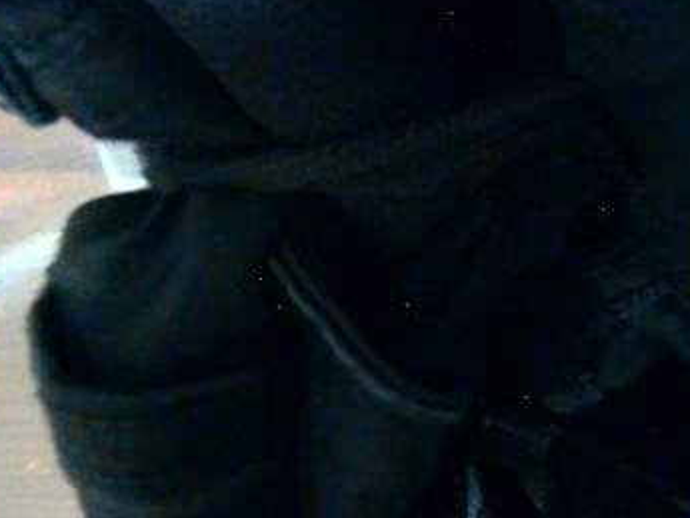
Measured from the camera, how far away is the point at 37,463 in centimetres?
17.4

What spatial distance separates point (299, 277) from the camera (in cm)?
10.4

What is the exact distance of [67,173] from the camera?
147 mm

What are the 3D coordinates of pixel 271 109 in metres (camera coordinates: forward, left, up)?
(0.109, 0.011, 0.024)

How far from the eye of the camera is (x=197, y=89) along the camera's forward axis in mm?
112

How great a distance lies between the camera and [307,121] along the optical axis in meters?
0.109

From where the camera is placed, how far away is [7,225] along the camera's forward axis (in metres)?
0.154

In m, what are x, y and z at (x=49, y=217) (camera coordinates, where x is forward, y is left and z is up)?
(0.151, 0.062, 0.009)

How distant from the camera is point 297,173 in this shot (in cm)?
10.7

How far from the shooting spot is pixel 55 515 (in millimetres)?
178

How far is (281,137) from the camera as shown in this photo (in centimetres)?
11.0
